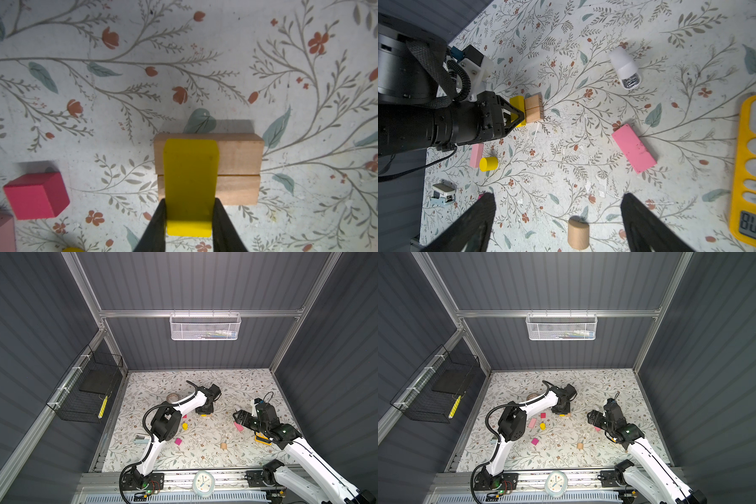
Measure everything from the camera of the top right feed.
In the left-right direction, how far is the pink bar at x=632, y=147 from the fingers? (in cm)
I'd say 10.5 centimeters to the right.

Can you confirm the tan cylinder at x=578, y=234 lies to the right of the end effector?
Yep

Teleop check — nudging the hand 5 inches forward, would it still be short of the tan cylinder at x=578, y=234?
Nope

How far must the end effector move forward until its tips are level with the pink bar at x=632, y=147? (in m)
Still 0.102 meters.

